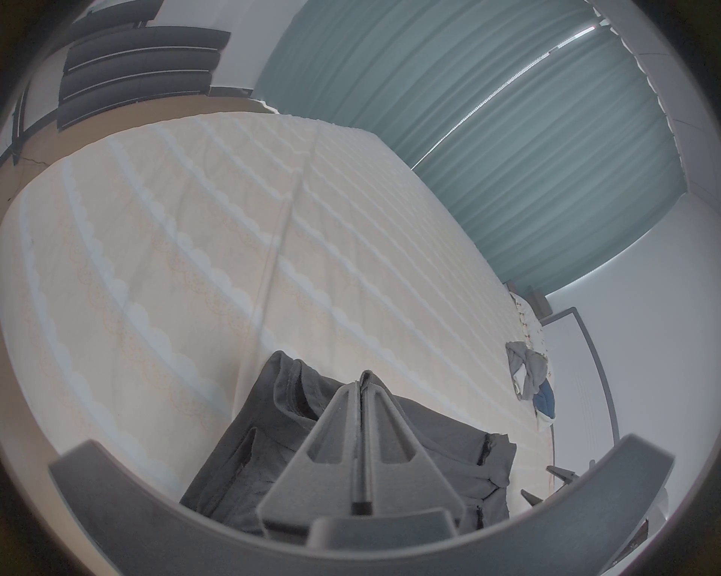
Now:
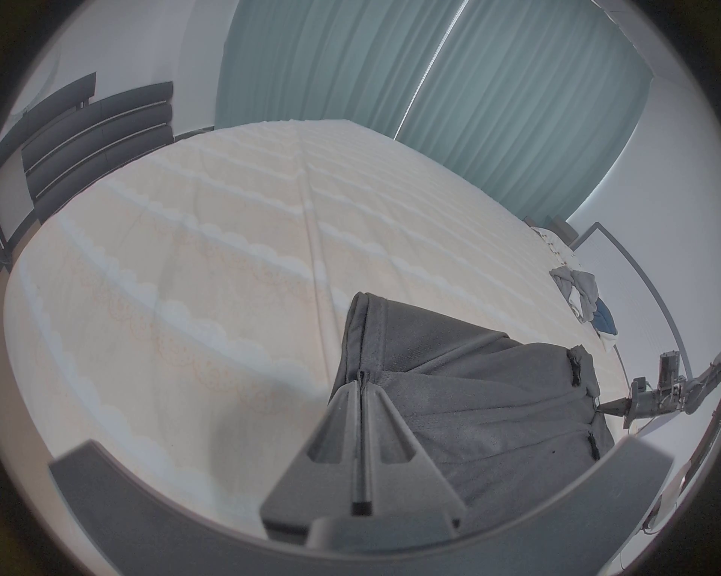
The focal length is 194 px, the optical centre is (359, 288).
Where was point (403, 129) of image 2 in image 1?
[424, 161]
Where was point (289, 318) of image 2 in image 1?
[221, 346]
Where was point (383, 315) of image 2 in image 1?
[296, 367]
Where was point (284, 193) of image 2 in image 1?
[263, 215]
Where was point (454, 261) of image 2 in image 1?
[398, 322]
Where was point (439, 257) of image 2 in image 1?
[384, 316]
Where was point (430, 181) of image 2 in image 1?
[422, 227]
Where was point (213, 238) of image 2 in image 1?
[183, 251]
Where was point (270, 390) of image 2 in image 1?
[192, 398]
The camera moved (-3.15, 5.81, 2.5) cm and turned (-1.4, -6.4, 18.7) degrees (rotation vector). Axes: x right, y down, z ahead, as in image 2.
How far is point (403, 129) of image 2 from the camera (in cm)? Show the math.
Match in image 1: (424, 161)
Lens distortion: too large to triangulate
Depth ≈ 110.4 cm
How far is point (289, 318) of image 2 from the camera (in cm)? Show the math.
Match in image 1: (221, 346)
Lens distortion: too large to triangulate
Depth ≈ 12.6 cm
